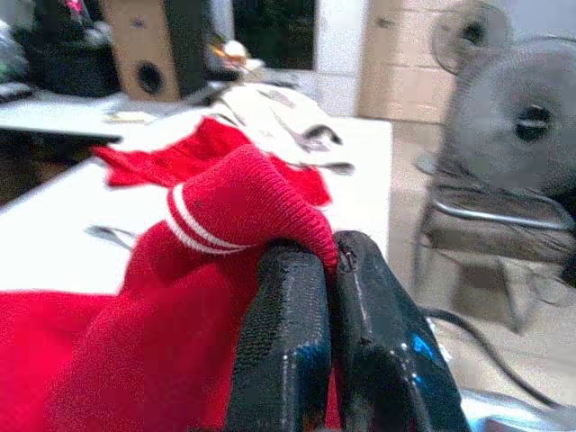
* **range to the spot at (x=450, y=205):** 1222 mm
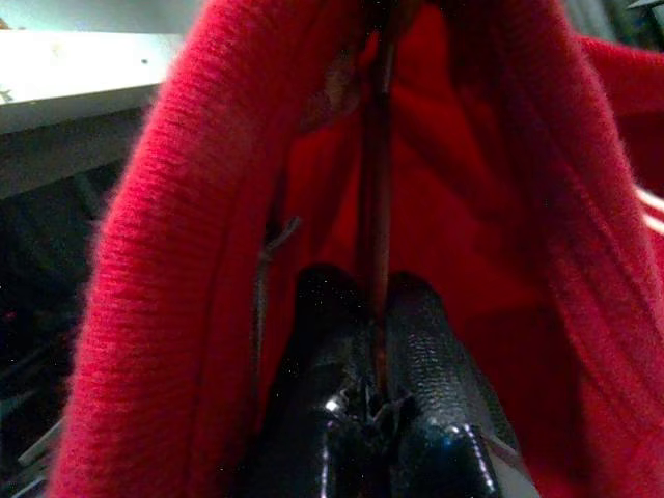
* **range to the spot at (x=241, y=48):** 57 mm
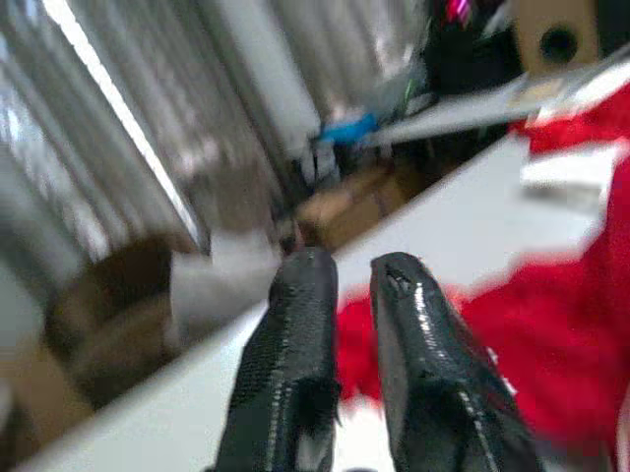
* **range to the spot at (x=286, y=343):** 63 mm
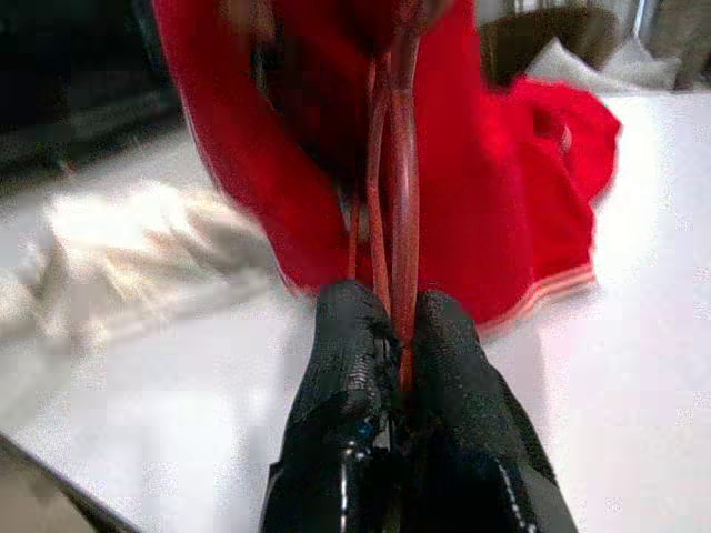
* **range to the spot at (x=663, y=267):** 258 mm
